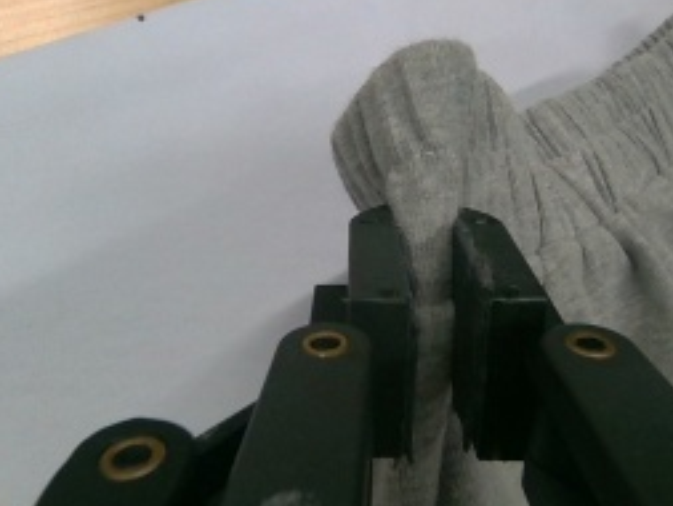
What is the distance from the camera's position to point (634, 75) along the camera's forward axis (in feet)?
0.81

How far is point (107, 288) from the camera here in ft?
0.54

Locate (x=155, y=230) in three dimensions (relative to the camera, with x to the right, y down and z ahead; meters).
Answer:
(-0.054, -0.007, 0.176)

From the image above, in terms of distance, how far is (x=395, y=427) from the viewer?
0.08 metres

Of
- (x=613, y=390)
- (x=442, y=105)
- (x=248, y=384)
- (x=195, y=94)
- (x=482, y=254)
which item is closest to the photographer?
(x=613, y=390)

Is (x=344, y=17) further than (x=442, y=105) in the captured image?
Yes

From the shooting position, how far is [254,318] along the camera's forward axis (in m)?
0.17

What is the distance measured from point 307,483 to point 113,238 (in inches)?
5.40

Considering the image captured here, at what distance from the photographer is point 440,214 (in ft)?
0.36

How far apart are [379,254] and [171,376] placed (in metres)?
0.09

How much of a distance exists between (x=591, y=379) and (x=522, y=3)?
0.25m

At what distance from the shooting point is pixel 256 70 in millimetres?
215

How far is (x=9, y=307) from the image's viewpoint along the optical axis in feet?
0.51

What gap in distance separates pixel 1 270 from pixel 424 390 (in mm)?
126

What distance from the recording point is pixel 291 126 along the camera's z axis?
206 millimetres

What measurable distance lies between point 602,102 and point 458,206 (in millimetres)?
160

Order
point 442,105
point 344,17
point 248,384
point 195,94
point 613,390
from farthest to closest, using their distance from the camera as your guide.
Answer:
1. point 344,17
2. point 195,94
3. point 248,384
4. point 442,105
5. point 613,390

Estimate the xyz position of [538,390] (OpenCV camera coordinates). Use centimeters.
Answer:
(2.6, 1.7, 7.2)

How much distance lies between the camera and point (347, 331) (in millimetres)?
78

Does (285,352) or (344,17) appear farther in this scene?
(344,17)

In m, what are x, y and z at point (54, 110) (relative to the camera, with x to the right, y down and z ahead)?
(-0.091, -0.046, 0.188)

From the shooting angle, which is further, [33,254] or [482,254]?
[33,254]
